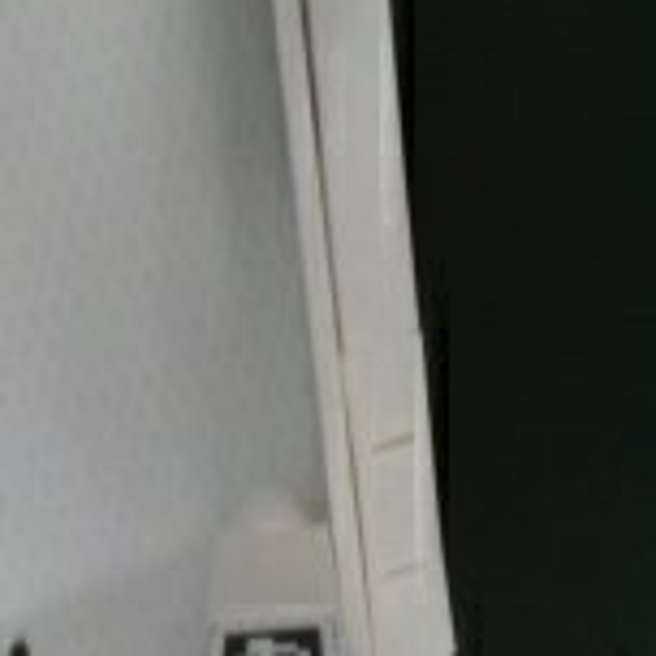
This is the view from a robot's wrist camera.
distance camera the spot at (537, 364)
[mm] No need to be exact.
Around 215 mm

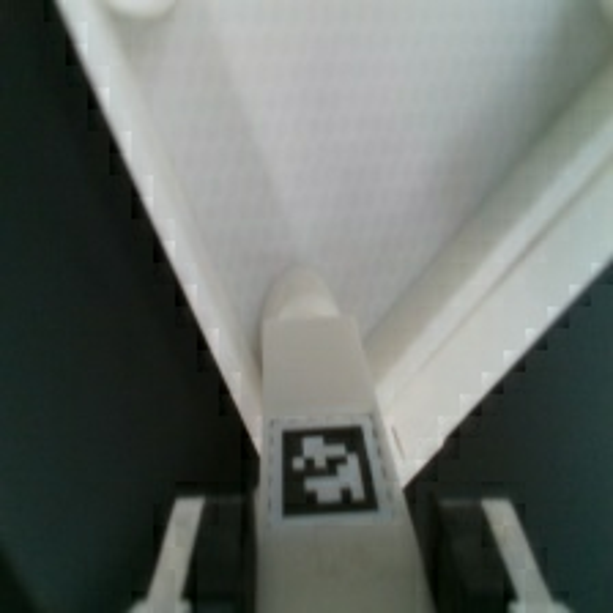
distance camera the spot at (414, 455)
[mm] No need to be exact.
Around 172 mm

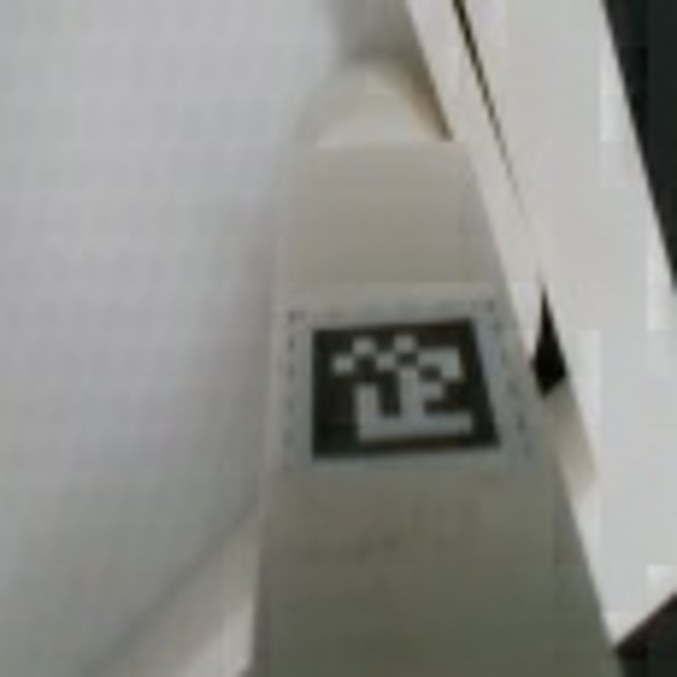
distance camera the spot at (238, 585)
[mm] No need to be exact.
Around 192 mm

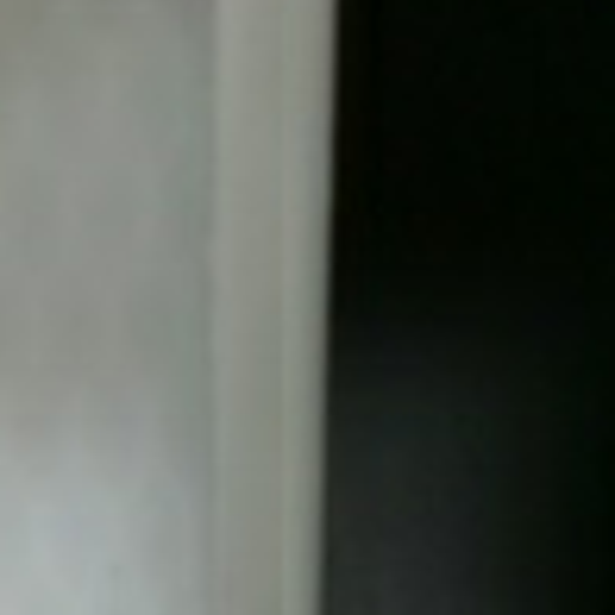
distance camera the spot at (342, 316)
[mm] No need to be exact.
Around 99 mm

